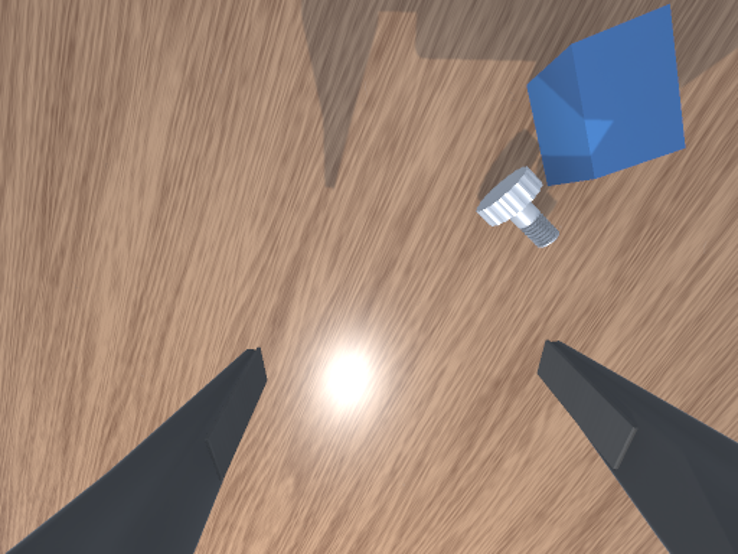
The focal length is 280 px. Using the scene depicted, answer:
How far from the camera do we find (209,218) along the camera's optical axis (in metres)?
0.16

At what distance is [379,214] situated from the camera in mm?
156

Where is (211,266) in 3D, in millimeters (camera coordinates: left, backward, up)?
(97, -170, 7)

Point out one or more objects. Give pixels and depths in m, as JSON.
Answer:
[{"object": "bolt", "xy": [515, 204], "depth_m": 0.125}, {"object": "block", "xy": [608, 101], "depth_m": 0.107}]

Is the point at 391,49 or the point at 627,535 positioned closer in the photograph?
the point at 391,49

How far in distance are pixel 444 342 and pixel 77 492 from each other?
314mm

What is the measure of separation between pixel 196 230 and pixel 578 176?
20.0 centimetres

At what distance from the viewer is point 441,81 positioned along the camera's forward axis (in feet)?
0.46

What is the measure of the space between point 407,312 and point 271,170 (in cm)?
11.2

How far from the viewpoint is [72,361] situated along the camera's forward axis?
0.635 feet

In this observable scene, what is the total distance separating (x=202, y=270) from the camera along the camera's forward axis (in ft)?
0.56

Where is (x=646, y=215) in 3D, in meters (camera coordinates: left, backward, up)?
(-0.147, -0.147, 0.032)

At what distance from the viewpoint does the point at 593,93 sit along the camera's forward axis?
0.350 feet

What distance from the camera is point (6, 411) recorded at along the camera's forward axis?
0.21 metres

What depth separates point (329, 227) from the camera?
0.16 meters

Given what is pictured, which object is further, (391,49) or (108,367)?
(108,367)

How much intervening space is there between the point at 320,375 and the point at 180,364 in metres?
0.10

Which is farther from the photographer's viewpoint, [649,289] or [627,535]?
[627,535]
